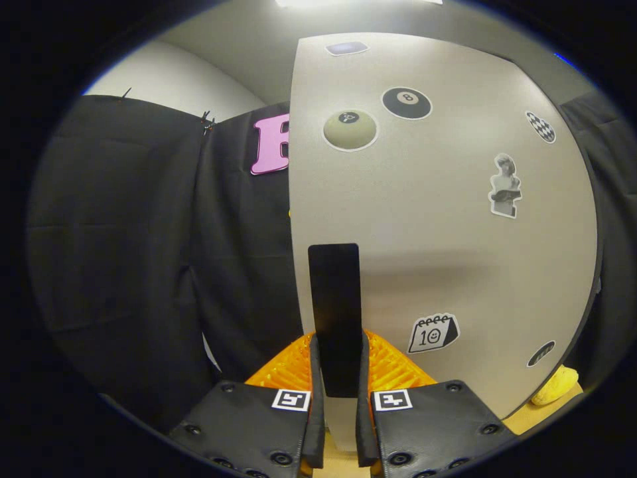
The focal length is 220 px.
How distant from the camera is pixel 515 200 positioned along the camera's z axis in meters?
0.119

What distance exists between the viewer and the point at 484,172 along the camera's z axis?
0.414ft

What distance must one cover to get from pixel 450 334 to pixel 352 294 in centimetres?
10.2

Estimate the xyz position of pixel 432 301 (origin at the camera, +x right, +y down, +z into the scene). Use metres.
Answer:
(0.086, 0.054, 0.138)

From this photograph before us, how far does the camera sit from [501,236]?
12.6 centimetres

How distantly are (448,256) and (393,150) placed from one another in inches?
3.96

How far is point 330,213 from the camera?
0.151 metres

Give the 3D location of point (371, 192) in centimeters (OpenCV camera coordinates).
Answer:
(3.8, -3.8, 14.6)

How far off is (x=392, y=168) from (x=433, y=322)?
0.141m

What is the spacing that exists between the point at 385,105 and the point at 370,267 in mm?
152

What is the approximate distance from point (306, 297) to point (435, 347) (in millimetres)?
123

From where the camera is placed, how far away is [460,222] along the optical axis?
0.438 ft

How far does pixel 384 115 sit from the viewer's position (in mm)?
141

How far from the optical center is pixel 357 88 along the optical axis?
141 mm

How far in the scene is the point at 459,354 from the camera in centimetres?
13.5

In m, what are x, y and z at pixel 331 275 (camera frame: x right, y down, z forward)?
(0.008, 0.025, 0.130)

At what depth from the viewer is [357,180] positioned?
0.148 meters

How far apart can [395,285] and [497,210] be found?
113mm
